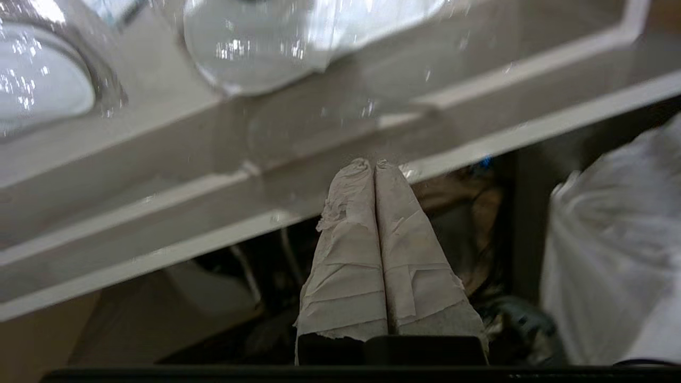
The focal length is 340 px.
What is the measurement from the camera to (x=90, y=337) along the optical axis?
0.820 metres

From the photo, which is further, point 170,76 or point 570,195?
point 570,195

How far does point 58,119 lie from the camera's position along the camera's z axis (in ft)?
1.184

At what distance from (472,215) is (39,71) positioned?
1.093m

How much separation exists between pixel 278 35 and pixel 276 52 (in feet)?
0.052

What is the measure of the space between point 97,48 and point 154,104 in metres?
0.072

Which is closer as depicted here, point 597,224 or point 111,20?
point 111,20

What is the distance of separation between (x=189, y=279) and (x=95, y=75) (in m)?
0.563

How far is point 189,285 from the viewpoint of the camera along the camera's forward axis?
0.810m

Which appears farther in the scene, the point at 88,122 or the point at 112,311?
the point at 112,311

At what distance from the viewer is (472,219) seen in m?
1.132

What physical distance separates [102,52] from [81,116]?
3.38 inches

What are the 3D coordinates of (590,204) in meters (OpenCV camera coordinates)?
(0.465, 0.019, 0.638)

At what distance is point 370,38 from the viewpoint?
1.137 feet

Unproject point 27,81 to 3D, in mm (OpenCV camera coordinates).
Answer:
(-296, -106, 316)

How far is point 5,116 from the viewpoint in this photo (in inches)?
13.26

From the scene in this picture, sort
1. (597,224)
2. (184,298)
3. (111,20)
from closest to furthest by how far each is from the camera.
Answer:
(111,20), (597,224), (184,298)

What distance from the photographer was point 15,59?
30.3 cm

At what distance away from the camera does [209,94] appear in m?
0.385

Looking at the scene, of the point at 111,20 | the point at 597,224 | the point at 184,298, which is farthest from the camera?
the point at 184,298

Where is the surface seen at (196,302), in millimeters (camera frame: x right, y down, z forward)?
(-363, 268, 840)

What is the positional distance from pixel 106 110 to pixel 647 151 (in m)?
0.830

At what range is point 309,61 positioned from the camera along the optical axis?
345mm
